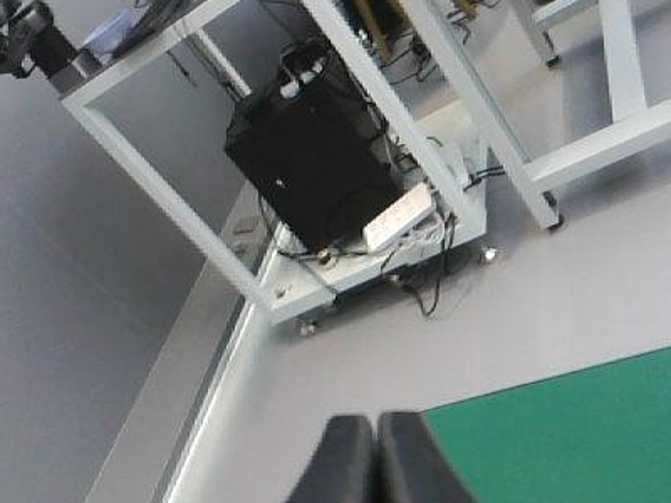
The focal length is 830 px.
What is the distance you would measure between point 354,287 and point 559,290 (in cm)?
55.2

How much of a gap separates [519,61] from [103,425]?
5.338ft

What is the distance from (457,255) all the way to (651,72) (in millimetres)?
659

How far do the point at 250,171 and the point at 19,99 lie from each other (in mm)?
663

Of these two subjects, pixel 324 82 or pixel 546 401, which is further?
pixel 324 82

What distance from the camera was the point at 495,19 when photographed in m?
2.949

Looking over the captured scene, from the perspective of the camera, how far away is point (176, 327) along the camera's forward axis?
2.441 m

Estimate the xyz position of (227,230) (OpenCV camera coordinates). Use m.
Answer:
(-0.344, -0.067, 2.659)

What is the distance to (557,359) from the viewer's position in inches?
61.89

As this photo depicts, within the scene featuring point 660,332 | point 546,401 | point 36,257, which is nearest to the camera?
point 546,401

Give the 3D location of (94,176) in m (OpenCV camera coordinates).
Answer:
(-0.660, -0.205, 2.314)

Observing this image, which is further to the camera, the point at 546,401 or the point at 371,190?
the point at 371,190

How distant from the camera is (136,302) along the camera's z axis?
7.623ft

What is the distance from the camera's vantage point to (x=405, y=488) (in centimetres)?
9.2

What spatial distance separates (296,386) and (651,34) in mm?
1300

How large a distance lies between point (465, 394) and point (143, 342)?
1.026 meters

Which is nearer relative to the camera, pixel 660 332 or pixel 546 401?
pixel 546 401

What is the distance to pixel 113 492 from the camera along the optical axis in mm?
2011

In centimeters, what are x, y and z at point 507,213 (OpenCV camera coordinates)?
(42.4, -9.3, 202.8)

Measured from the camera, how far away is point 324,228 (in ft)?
6.782

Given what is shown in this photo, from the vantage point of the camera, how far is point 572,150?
6.088 feet

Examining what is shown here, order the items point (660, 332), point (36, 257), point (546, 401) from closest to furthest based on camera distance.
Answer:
1. point (546, 401)
2. point (660, 332)
3. point (36, 257)

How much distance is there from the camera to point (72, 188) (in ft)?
7.325
